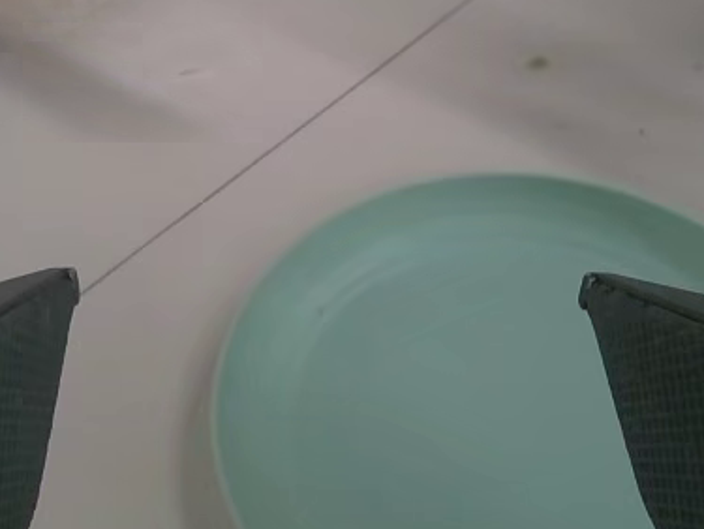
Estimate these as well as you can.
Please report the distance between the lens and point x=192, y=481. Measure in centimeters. 23.7 cm from the camera.
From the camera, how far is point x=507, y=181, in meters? I'd say 0.310 m.
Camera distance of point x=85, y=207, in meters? Its depth is about 0.344 m.
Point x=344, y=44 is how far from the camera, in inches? 17.0 in, roughly.
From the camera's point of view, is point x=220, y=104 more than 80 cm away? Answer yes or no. No
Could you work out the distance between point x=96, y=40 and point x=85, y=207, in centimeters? roughly 16.5 cm
